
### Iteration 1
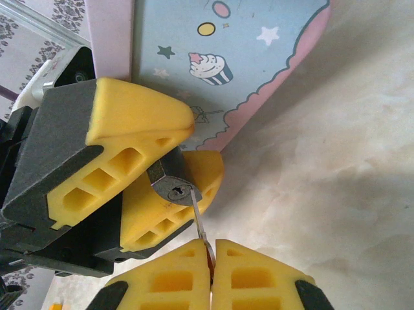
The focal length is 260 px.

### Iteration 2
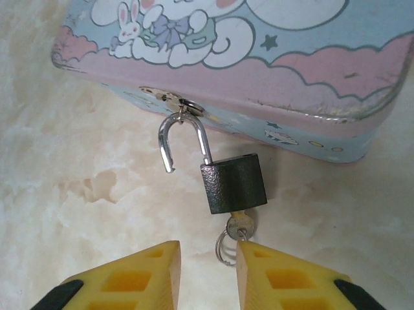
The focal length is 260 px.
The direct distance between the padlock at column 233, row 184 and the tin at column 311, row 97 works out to 70 millimeters.
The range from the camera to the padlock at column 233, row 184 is 133 millimeters.
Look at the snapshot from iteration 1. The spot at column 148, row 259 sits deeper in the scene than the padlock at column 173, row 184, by 129 millimeters.
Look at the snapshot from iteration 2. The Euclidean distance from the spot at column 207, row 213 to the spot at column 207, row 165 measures 40 millimeters.
